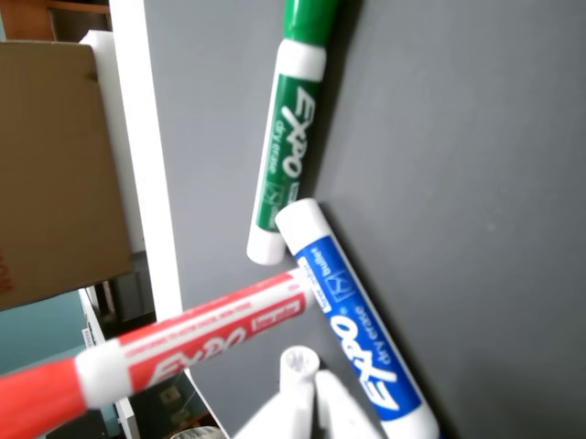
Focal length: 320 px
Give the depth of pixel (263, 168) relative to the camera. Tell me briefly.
Approximately 11.6 cm.
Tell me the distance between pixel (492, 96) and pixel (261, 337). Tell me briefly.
That's roughly 16.2 cm.
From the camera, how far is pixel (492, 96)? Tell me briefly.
The depth is 6.7 cm.
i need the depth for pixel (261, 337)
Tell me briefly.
18.5 cm.
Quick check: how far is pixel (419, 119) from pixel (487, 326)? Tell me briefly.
It's about 5.4 cm.
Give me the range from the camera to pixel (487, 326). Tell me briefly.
Maybe 7.9 cm.
